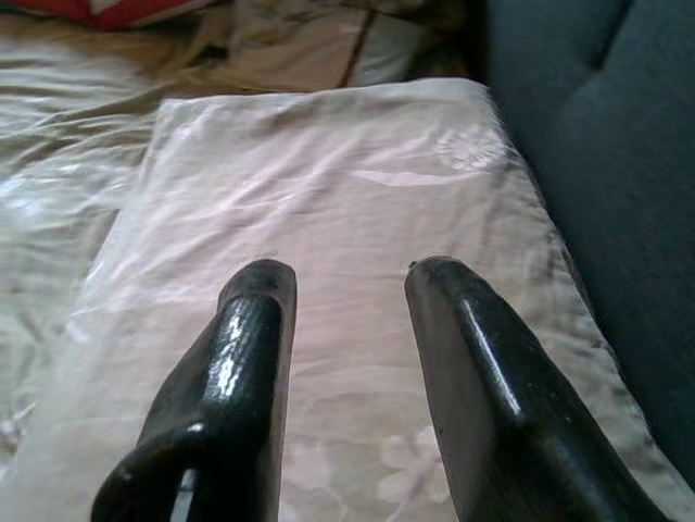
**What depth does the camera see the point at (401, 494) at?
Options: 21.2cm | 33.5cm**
21.2cm

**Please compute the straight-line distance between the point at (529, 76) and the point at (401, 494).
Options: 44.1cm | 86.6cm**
44.1cm

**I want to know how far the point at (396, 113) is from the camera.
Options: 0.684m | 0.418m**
0.418m

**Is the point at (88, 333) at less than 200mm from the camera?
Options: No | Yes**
No

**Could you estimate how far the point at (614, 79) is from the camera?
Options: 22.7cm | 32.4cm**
32.4cm

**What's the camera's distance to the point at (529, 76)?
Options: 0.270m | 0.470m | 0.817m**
0.470m

